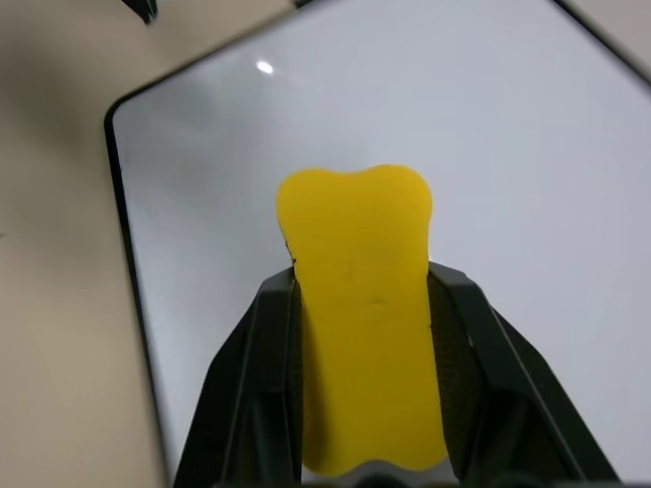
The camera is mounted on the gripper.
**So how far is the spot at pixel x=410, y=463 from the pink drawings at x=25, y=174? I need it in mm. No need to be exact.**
Not in the image.

**Please give distance of the spot at pixel x=435, y=366 from the spot at pixel x=406, y=221. I need it in mm. No need to be exact.**
33

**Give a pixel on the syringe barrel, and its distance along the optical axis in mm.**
No syringe barrel in this image.

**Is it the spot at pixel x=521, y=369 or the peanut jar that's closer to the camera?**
No peanut jar in this image.

**Find the distance between the yellow eraser and the camera. I need it in mm. No need to be exact.**
88

